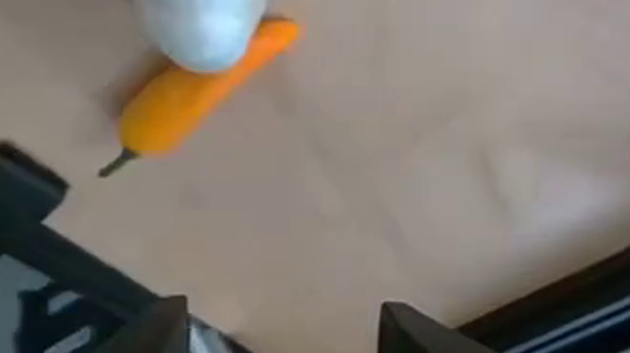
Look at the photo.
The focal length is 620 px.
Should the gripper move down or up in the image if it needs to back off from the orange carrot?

down

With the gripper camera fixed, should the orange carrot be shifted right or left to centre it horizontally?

right

